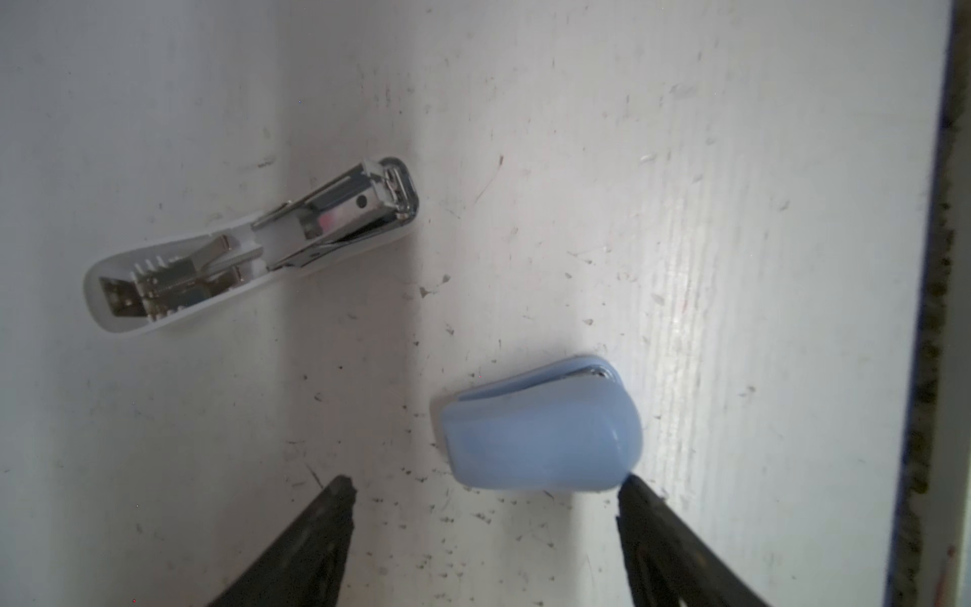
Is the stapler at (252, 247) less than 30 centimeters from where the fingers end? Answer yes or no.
yes
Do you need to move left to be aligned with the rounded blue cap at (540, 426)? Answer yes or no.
no
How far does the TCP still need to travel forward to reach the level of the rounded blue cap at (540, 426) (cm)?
0.9 centimeters
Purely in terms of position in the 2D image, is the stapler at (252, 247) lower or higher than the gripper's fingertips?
higher
